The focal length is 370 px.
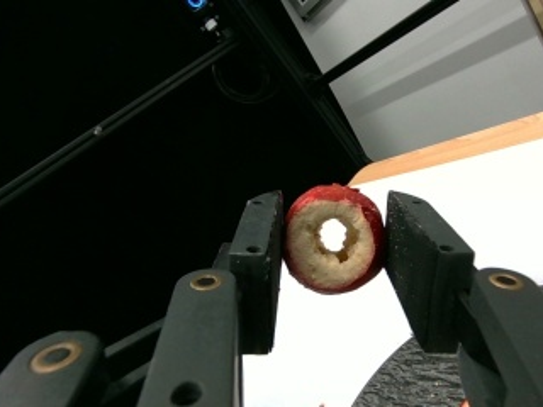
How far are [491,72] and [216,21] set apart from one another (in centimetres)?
102.9

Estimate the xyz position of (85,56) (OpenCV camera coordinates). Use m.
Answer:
(-0.565, -0.450, 1.181)

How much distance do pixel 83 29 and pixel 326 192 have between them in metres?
1.34

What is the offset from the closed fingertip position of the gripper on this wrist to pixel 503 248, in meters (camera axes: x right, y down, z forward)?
(0.148, 0.026, 0.140)

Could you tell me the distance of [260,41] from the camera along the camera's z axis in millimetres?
1371

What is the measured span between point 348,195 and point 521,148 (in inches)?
12.51

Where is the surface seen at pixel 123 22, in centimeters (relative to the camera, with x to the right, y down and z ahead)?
(-48.1, -59.1, 124.8)

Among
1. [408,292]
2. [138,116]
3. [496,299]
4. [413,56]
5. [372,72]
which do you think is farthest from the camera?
[372,72]

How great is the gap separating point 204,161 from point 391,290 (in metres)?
1.12

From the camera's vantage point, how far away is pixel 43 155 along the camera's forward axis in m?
1.10

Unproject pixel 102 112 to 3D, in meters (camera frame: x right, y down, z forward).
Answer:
(-0.517, -0.281, 1.187)

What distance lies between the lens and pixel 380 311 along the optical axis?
0.29 metres

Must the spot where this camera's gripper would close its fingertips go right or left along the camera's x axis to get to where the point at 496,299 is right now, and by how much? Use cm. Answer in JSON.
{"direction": "right", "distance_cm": 1.9}

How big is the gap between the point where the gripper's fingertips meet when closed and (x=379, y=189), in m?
0.40

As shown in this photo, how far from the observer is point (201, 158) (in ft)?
4.41

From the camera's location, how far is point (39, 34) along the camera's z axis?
112.7 cm

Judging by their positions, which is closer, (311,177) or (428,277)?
(428,277)

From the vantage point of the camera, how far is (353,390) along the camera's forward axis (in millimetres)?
248

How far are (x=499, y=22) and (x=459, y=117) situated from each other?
14.34 inches

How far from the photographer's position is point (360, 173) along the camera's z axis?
2.029 ft

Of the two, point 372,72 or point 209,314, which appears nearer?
point 209,314

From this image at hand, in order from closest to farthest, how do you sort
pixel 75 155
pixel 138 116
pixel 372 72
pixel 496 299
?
pixel 496 299 < pixel 75 155 < pixel 138 116 < pixel 372 72

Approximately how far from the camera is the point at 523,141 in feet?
1.18

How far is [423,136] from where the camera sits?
154.4 centimetres

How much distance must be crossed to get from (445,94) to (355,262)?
1.51 m

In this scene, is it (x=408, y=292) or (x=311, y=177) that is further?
(x=311, y=177)

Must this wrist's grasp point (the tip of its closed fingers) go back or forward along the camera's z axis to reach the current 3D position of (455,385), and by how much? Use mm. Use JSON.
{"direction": "forward", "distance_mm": 73}
